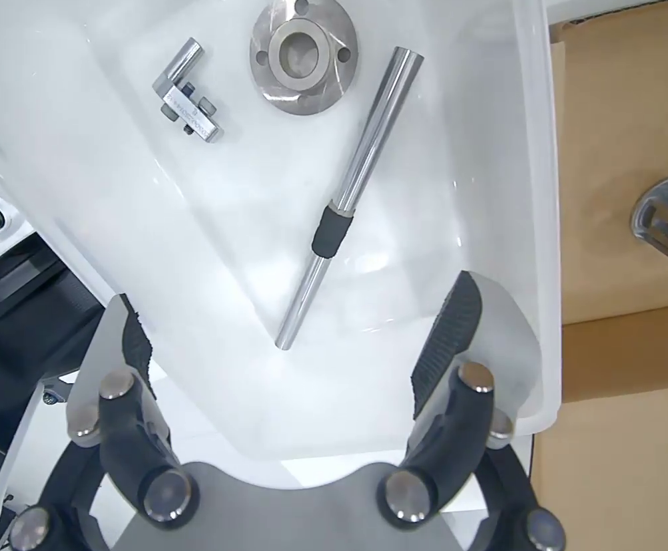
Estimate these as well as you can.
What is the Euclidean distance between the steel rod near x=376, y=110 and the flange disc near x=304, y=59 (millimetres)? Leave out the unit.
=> 49
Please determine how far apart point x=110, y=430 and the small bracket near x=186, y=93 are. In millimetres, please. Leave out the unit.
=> 182
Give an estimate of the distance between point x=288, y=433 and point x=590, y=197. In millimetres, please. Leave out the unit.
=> 257
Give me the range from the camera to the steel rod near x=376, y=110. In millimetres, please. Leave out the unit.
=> 176
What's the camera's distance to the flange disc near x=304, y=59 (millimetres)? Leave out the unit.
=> 166
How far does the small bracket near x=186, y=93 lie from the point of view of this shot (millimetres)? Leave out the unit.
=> 174
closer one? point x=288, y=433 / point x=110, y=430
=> point x=110, y=430
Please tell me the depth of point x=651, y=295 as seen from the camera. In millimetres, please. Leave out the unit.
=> 246
